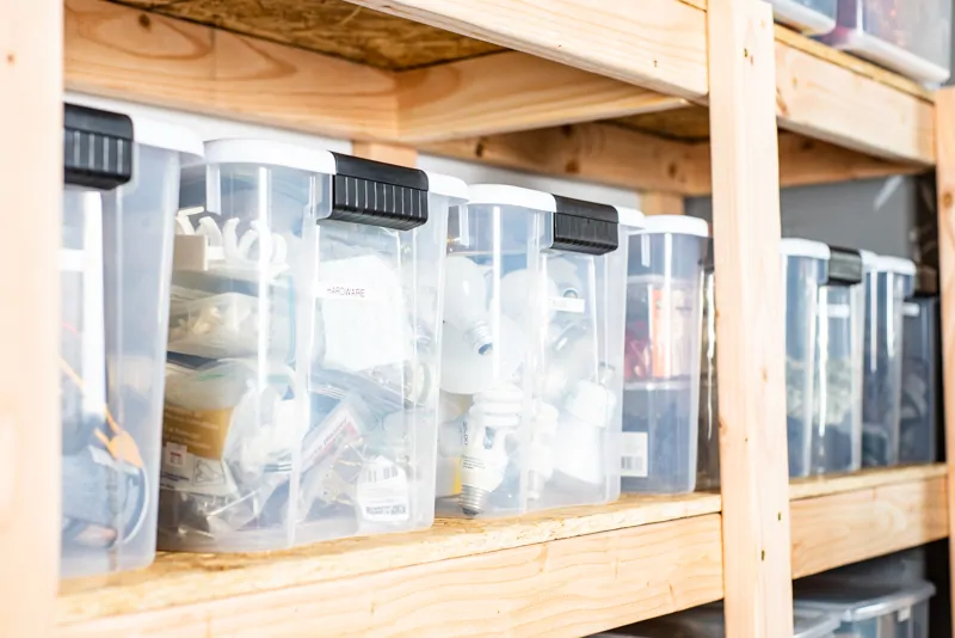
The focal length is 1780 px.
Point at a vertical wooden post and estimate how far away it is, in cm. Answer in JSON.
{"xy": [386, 153], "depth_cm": 192.3}
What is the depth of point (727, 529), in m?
1.626
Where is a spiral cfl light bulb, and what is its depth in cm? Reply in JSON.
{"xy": [487, 445], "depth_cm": 148.6}
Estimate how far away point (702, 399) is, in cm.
175.6
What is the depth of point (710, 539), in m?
1.616
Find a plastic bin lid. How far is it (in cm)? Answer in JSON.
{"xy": [313, 160], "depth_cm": 130.5}
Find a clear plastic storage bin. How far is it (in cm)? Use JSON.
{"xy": [114, 330], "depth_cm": 121.3}
